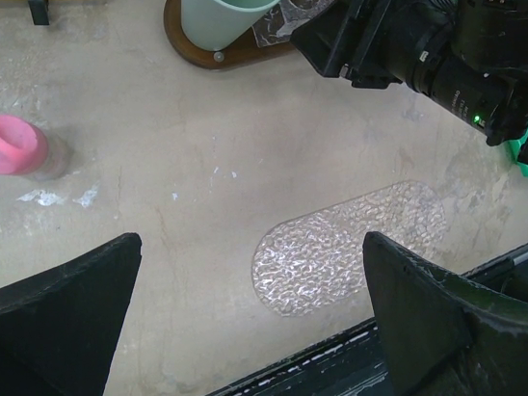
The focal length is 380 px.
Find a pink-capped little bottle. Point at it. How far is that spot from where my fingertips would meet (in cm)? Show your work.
Where the fingertips would meet: at (251, 240), depth: about 14.8 cm
Pink-capped little bottle: at (7, 145), depth: about 24.8 cm
Ahead = object depth - fingertip depth = 24.8 - 14.8 = 10.0 cm
Right of the fingertips: about -16.9 cm
Down from the fingertips: about -4.7 cm
Straight-line distance = sqrt(ahead^2 + right^2 + down^2) = sqrt(10.0^2 + (-16.9)^2 + (-4.7)^2) = 20.2 cm
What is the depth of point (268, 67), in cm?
45.5
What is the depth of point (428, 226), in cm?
53.1
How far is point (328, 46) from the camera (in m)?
0.326
